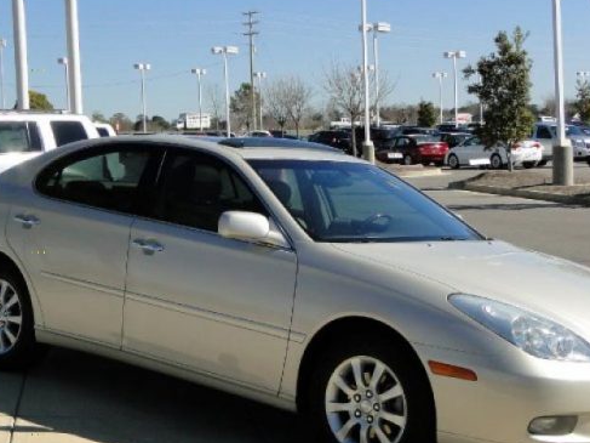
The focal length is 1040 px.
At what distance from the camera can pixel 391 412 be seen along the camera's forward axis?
499cm

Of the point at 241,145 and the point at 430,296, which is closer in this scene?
the point at 430,296

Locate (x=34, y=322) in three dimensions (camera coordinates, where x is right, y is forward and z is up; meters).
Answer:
(-1.66, 6.58, -0.64)

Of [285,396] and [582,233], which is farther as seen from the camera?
[582,233]

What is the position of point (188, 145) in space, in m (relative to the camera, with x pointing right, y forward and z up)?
(-0.64, 6.23, 0.46)

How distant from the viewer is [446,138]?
4922 cm

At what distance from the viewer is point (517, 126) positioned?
2918 cm

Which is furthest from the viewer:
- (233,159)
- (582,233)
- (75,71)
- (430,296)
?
(75,71)

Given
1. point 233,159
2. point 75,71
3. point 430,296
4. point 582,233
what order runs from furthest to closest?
point 75,71
point 582,233
point 233,159
point 430,296

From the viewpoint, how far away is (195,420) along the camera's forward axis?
608 centimetres

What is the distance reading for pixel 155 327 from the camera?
19.2 ft

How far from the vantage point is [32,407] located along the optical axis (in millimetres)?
6134

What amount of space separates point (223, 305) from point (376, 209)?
1140 millimetres

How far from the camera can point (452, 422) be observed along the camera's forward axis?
4.80 meters

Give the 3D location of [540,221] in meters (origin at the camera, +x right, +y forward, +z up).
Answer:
(4.46, 18.92, 0.00)

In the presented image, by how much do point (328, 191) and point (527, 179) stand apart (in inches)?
912

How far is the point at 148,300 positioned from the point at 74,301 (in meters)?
0.66

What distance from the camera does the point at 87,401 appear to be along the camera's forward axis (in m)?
6.34

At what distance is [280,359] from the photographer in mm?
5296

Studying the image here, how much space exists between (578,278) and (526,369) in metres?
1.02

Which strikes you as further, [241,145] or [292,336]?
[241,145]

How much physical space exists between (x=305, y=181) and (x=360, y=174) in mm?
527

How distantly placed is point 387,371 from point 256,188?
134 centimetres
